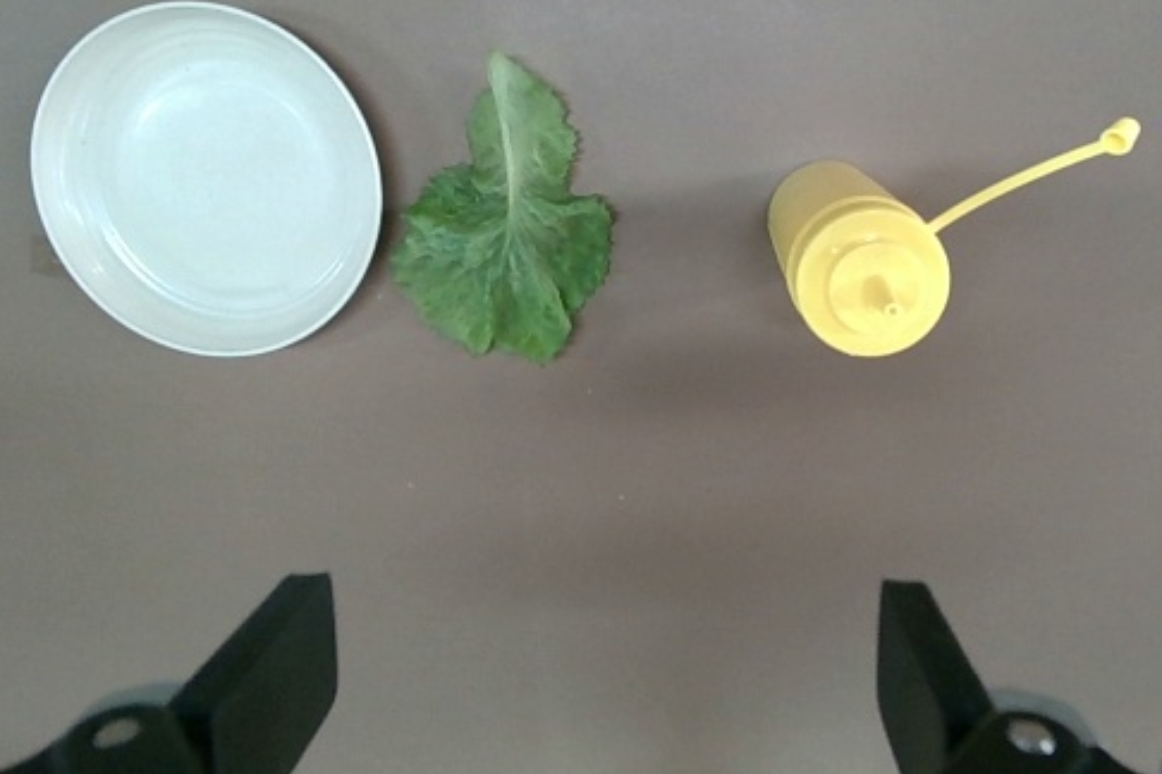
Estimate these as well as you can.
* **width of the green lettuce leaf (centimetres):** 11.2
* **camera-to-beige plate distance (centimetres):** 52.9
* **closer: the green lettuce leaf or the yellow squeeze bottle:** yellow squeeze bottle
